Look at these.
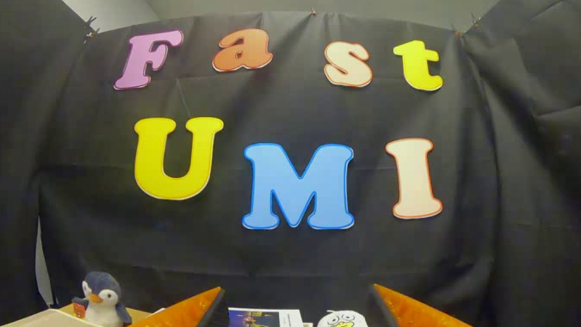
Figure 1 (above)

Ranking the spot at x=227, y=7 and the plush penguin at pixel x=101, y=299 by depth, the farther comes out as the spot at x=227, y=7.
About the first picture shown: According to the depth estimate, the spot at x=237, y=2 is 212.3 centimeters from the camera.
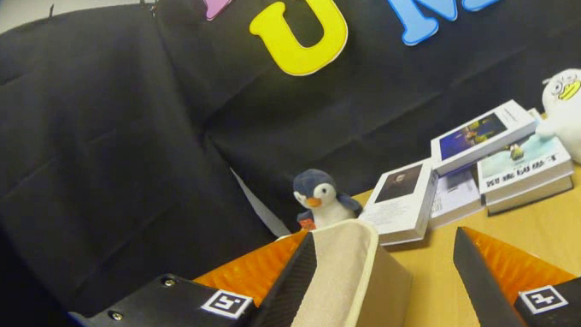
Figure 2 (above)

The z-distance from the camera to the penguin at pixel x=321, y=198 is 64.5 centimeters.
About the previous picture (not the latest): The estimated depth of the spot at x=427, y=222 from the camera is 83.0 centimeters.
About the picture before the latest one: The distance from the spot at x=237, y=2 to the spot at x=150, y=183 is 212.9 centimeters.
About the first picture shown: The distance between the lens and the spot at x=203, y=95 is 97.7 centimeters.
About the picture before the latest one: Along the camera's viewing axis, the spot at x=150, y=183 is 90.7 centimeters out.
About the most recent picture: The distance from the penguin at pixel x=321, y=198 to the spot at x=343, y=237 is 23.9 centimeters.
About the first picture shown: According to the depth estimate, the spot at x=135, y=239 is 86.3 centimeters from the camera.
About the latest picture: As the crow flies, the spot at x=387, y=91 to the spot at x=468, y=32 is 31.7 centimeters.
